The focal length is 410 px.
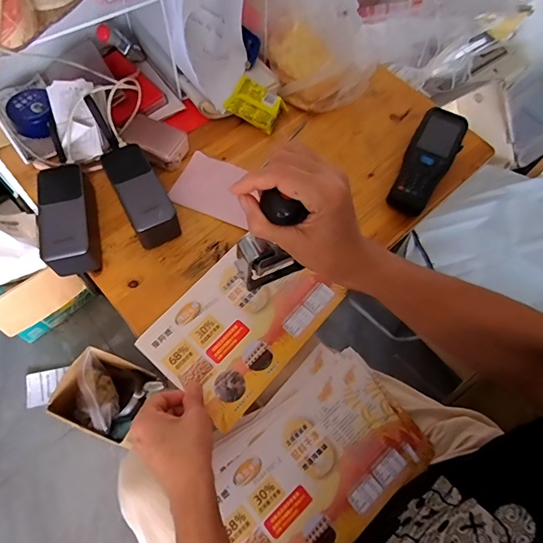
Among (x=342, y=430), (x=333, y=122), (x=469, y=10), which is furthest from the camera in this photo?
(x=469, y=10)

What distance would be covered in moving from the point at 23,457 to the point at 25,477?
39 mm

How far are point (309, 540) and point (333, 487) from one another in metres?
0.056

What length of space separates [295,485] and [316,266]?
0.841 ft

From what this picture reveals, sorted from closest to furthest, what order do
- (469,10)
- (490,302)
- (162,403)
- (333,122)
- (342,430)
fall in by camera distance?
(490,302) → (162,403) → (342,430) → (333,122) → (469,10)

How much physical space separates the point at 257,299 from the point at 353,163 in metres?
0.252

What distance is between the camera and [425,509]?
1.027 feet

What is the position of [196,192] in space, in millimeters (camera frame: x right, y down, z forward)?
(-108, -115, 595)

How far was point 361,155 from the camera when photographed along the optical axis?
589 millimetres

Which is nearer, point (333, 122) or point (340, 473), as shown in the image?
point (340, 473)

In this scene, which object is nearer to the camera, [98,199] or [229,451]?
[229,451]

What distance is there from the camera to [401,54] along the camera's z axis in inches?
37.93

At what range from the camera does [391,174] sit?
569mm

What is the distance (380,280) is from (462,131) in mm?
366

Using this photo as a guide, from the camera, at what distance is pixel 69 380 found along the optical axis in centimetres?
81.3

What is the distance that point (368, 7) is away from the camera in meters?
1.179

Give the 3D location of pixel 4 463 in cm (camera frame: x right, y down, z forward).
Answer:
(-55.2, 39.6, 84.4)

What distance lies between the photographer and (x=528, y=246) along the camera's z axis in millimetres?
826

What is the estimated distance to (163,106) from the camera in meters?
0.608

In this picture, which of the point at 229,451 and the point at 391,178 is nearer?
the point at 229,451

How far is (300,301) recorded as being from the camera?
1.591 ft

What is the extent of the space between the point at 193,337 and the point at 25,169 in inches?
13.28

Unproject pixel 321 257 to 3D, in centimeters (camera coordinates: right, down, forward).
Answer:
(3.9, -1.1, 32.1)
